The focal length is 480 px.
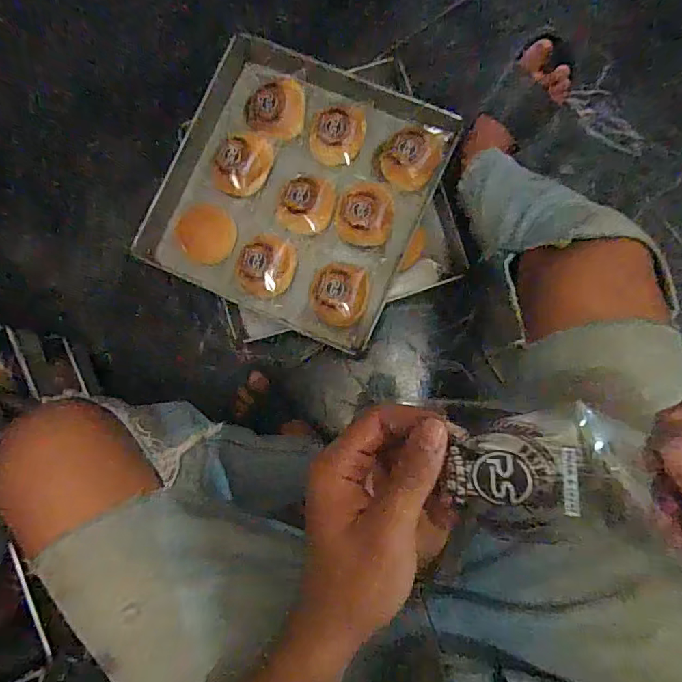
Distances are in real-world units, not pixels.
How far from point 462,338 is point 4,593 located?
69.9cm

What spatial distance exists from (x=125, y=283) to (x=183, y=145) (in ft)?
0.801

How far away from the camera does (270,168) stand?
79.6cm

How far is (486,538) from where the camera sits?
1.275 ft

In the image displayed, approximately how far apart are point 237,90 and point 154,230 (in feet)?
0.934

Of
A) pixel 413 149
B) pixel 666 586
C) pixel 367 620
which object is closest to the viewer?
pixel 367 620

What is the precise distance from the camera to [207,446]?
465 mm

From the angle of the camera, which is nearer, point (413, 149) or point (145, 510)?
point (145, 510)

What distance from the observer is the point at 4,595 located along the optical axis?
48.1 cm

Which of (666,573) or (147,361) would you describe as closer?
(666,573)

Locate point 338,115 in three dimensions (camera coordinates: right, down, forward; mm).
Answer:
(-4, -370, 794)

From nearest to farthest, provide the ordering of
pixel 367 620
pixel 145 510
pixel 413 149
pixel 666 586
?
pixel 367 620 → pixel 666 586 → pixel 145 510 → pixel 413 149

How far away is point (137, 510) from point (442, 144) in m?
0.683

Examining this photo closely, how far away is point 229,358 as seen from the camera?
0.894 meters

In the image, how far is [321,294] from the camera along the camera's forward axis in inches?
30.45

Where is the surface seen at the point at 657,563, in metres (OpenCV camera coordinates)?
(0.223, 0.156, 0.340)

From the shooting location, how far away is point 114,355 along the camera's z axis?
2.640ft

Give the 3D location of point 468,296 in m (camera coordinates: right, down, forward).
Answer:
(0.217, -0.075, 0.823)

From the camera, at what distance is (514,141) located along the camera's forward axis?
0.785 metres

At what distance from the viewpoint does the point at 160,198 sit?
78.7 cm

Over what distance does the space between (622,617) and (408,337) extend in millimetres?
556

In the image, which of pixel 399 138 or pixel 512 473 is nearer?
pixel 512 473

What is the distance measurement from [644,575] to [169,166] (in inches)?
31.37
